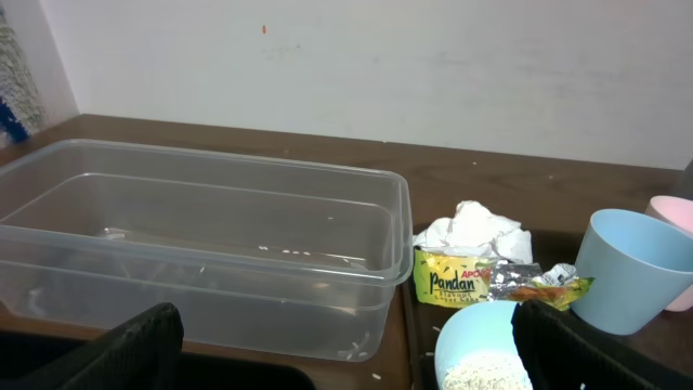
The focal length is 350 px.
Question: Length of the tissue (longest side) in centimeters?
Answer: 10

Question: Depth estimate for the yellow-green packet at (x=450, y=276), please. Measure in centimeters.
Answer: 32

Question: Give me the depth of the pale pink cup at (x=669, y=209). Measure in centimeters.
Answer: 32

